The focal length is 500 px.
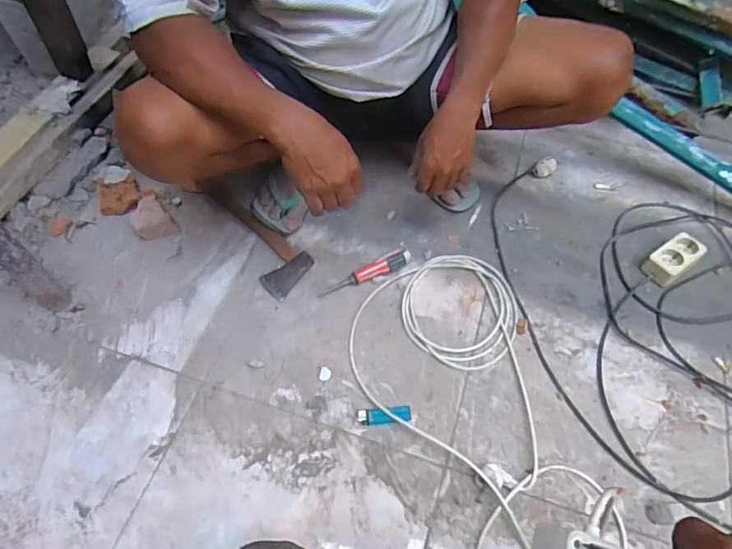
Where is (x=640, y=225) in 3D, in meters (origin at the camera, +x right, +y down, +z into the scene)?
(0.536, -0.096, 0.977)

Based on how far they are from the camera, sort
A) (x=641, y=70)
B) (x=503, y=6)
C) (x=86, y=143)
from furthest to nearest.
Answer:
(x=641, y=70), (x=86, y=143), (x=503, y=6)

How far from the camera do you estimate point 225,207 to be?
987 mm

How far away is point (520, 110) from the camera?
31.57 inches

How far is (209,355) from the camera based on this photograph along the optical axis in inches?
32.64

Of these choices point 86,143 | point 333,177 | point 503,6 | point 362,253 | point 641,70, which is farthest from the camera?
point 641,70

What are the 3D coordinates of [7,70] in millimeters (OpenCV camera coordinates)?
(-892, -509, 1246)

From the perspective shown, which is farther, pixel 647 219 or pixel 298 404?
pixel 647 219

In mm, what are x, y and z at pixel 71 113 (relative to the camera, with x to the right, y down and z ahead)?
(-622, -340, 1058)

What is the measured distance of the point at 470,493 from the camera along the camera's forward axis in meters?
0.71

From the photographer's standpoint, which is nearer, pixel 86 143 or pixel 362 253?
pixel 362 253

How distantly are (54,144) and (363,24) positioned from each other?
71.4 centimetres

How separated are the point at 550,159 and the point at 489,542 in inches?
28.55

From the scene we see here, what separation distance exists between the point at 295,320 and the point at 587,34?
0.64 m

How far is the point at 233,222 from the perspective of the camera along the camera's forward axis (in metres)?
0.98

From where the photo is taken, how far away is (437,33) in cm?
82.4

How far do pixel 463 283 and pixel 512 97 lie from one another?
0.32m

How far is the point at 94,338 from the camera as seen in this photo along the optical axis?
2.751 ft

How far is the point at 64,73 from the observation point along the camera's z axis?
3.570 feet

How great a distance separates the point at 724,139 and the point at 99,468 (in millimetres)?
1329

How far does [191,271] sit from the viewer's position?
91.6cm

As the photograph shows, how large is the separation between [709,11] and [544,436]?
91.8 cm

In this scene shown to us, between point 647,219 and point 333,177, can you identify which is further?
point 647,219
